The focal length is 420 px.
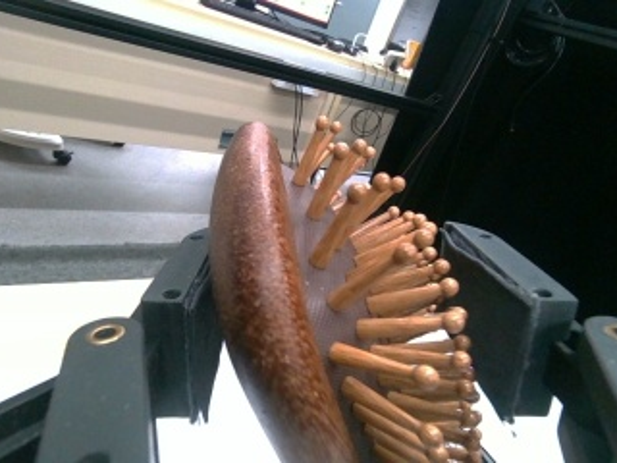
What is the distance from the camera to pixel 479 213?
145.1 centimetres

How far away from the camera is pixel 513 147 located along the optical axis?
1.356 m

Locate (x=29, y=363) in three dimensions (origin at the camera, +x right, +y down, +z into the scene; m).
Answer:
(-0.176, 0.083, 0.255)

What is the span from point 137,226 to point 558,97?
1.384 meters

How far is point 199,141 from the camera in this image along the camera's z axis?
1.352 meters

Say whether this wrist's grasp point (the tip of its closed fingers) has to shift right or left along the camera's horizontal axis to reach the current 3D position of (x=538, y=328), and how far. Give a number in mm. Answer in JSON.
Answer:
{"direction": "right", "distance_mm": 38}

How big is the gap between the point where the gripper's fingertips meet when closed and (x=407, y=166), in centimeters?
132.9

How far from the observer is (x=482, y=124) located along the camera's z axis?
1.355 metres

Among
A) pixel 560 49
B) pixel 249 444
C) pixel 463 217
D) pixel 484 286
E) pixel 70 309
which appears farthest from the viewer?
pixel 463 217

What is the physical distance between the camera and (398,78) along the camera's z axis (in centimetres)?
154.6

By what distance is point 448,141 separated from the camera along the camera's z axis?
4.381ft

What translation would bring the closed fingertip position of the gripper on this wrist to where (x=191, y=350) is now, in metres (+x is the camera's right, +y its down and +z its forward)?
(-0.027, 0.015, -0.035)

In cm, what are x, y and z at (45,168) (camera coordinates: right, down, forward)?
(-99.4, -23.7, 153.0)

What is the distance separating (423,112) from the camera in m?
1.287

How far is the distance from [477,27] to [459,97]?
0.637 ft

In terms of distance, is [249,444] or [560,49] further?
[560,49]

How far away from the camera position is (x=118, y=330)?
7.0cm

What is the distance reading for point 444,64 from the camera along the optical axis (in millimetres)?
1259

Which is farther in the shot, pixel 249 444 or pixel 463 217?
pixel 463 217

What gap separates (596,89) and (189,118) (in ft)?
3.791

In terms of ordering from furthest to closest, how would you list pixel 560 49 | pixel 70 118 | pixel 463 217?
pixel 463 217, pixel 560 49, pixel 70 118

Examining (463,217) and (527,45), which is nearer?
(527,45)

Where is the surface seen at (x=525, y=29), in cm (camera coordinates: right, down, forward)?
(63.1, -58.8, 123.7)

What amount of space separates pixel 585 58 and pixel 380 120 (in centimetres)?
66.1

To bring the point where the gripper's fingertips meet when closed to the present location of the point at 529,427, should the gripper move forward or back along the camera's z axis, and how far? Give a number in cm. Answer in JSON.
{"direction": "forward", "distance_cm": 24.3}

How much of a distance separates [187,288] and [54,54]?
47.49 inches

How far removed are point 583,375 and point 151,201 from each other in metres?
1.661
